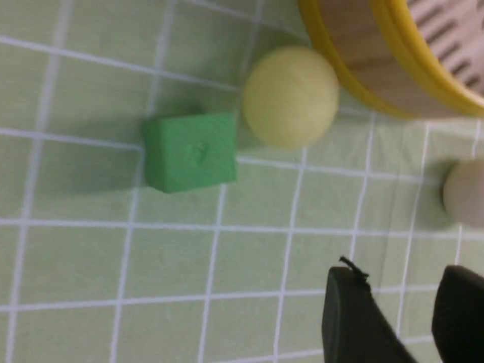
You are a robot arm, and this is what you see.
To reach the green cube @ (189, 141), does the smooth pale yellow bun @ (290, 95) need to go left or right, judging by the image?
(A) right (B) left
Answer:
(B)
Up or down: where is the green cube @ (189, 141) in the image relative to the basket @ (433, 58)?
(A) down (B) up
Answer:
(A)
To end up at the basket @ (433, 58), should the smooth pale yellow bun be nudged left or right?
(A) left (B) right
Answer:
(B)
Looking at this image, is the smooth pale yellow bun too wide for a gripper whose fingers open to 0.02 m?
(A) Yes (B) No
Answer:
(A)
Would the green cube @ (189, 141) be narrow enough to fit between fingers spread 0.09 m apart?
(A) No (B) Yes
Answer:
(B)
